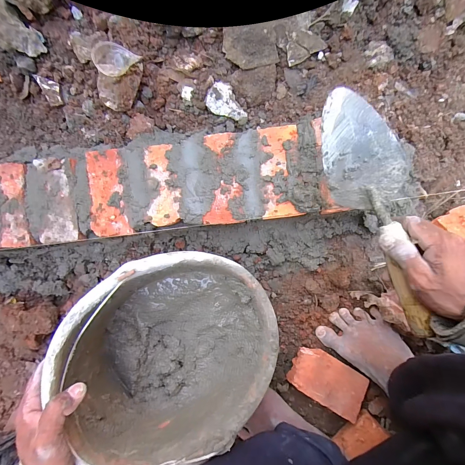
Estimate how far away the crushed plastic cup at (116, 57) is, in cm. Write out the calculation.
Edges: (92, 49), (129, 69)
Physical size ≈ 7.8 cm
Apparent size = √((129 − 92)² + (69 − 49)²) = 42 px
Focal length ≈ 260 px
Depth = focal length × physical size / apparent size = 260 × 7.8 / 42 = 48.3 cm
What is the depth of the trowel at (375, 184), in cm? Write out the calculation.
Edges: (342, 86), (417, 336)
Physical size ≈ 32.5 cm
Apparent size = √((417 − 342)² + (336 − 86)²) = 261 px
Depth = focal length × physical size / apparent size = 260 × 32.5 / 261 = 32.4 cm
